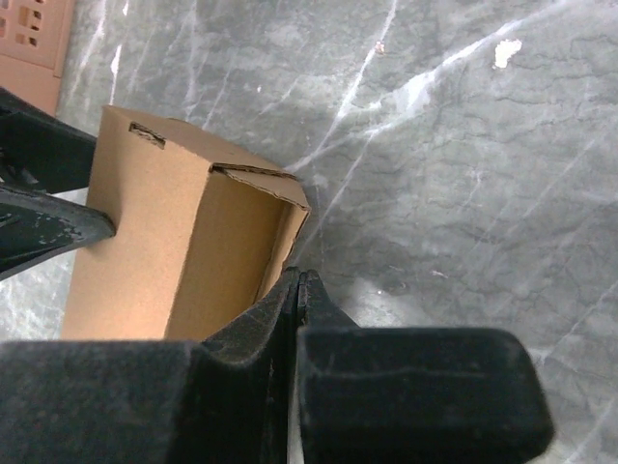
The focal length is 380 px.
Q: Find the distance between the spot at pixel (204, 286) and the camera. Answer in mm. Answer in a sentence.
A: Its depth is about 161mm.
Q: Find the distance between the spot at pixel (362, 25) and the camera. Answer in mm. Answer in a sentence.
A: Its depth is about 161mm.
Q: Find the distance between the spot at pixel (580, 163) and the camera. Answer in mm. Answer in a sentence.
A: Its depth is about 118mm.
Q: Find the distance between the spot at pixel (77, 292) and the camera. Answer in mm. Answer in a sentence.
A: Its depth is about 204mm.
